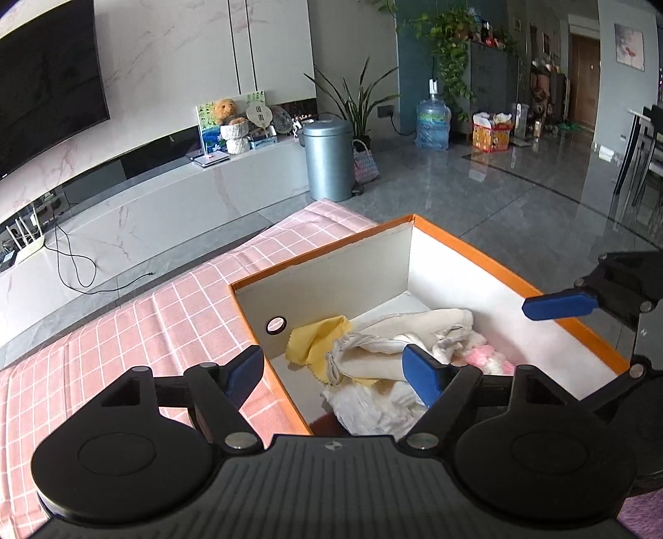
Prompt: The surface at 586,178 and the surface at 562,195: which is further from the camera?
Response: surface at 586,178

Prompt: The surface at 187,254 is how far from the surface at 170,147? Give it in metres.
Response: 0.58

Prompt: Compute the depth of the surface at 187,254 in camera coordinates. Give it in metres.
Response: 1.30

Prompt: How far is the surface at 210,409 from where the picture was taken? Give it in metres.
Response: 0.07

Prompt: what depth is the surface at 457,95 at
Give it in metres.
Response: 2.12

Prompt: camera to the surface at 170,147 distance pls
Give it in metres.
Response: 1.33

